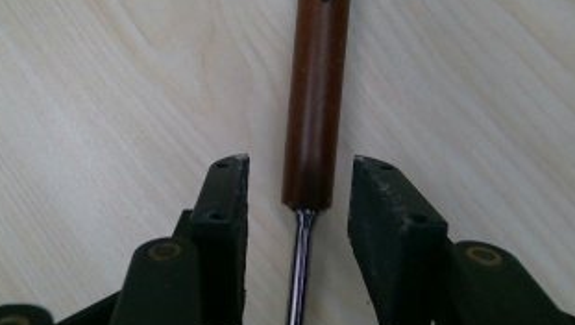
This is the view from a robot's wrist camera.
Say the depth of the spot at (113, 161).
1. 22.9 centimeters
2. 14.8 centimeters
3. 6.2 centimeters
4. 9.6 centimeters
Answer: 2.
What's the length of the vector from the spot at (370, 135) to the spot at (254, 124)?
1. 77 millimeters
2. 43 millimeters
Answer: 2.
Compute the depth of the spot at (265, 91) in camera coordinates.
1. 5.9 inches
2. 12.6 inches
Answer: 1.
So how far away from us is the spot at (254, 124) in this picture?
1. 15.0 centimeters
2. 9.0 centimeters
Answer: 1.
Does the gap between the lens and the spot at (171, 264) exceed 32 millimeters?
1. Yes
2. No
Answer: 1.
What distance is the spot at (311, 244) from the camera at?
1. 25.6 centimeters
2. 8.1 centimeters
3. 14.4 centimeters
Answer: 3.
